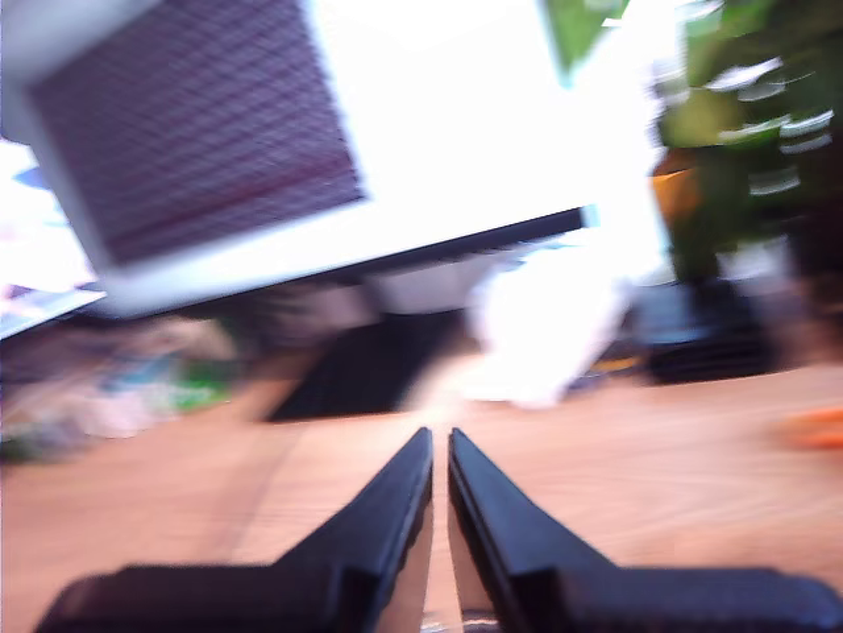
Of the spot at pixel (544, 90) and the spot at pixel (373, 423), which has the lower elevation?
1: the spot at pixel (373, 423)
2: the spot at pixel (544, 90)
1

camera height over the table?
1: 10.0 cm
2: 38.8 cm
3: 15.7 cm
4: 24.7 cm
4

